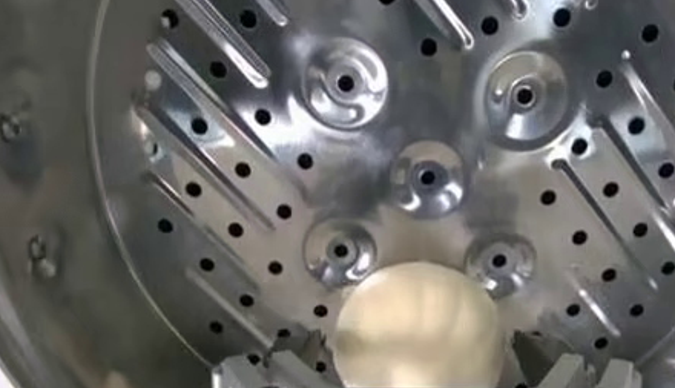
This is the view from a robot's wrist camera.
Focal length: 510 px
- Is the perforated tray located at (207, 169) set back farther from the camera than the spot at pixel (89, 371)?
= Yes.
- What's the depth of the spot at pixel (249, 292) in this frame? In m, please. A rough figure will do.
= 0.25
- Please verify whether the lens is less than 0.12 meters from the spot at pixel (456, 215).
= No.
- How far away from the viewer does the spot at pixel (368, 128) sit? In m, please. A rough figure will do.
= 0.22
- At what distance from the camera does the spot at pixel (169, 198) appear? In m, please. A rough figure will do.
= 0.24
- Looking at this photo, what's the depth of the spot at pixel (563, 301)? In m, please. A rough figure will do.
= 0.24
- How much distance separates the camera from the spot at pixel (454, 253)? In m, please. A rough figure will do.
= 0.24
